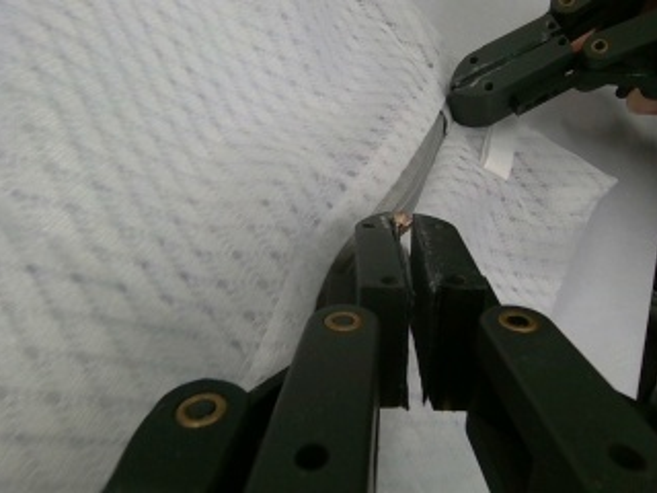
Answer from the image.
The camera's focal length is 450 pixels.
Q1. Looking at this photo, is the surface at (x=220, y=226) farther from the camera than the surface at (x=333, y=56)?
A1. No.

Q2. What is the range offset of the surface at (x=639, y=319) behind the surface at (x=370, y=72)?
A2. 4.0 centimeters.

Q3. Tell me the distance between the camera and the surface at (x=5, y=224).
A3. 9.6 centimeters.

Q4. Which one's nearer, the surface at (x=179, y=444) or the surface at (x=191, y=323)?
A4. The surface at (x=179, y=444).

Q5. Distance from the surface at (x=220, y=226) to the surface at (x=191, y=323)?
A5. 2.5 centimeters.

